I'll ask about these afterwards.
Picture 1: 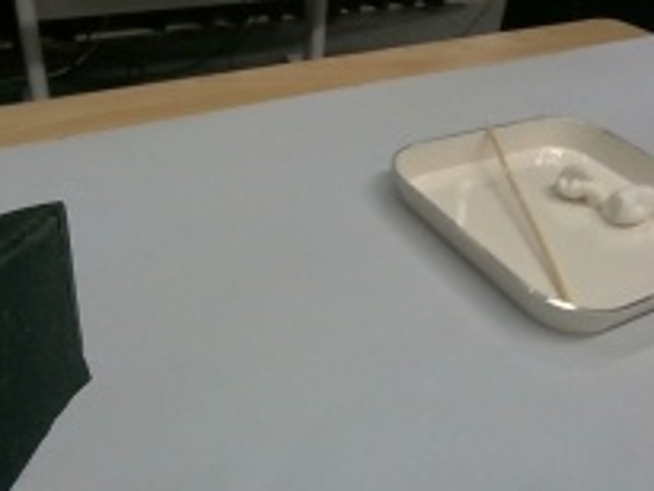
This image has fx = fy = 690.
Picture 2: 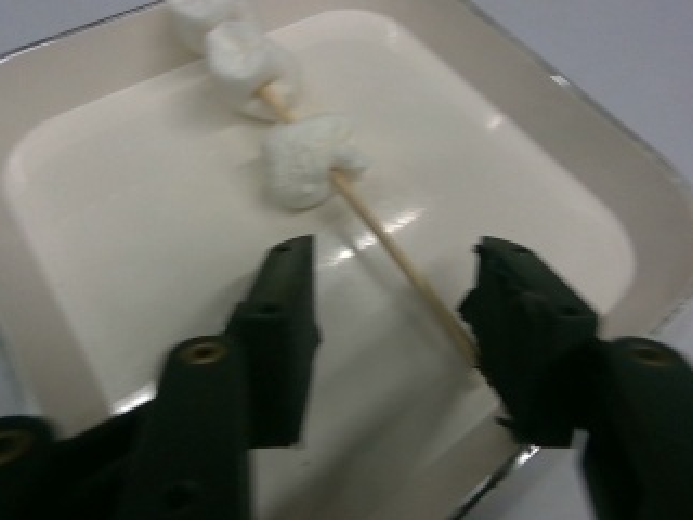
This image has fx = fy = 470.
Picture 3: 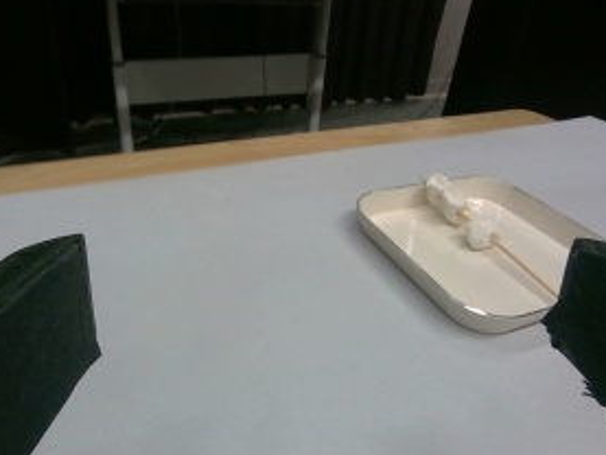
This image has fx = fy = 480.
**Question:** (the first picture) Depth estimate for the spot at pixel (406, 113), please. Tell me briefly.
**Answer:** Around 17.9 inches.

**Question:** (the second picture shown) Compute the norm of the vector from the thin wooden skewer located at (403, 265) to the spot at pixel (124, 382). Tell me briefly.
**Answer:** About 2.8 inches apart.

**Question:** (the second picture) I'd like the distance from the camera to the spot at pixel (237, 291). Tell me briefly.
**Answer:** Around 4.6 inches.

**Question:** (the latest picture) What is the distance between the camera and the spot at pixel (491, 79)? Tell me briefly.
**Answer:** It's 56.5 inches away.

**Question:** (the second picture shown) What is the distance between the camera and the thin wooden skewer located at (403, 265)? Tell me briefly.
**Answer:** I'd estimate 4.6 inches.

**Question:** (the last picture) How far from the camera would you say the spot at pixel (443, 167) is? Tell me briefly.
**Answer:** It's roughly 18.6 inches from the lens.

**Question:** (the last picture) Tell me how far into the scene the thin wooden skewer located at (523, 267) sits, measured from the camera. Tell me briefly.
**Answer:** It's roughly 13.1 inches from the lens.

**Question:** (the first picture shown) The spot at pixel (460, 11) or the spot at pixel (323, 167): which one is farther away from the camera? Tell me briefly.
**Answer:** That's the spot at pixel (460, 11).

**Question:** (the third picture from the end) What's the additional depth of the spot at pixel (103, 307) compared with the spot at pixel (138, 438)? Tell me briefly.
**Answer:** Around 2.0 inches deeper.

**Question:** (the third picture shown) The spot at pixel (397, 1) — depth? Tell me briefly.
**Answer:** 91.0 inches or so.

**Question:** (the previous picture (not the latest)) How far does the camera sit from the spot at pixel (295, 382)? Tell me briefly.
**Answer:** 2.9 inches.

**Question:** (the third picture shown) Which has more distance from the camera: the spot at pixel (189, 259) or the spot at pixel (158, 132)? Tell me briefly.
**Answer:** The spot at pixel (158, 132) is farther.

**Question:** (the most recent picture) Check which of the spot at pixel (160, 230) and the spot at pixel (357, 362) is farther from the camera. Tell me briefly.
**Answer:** The more distant is the spot at pixel (160, 230).

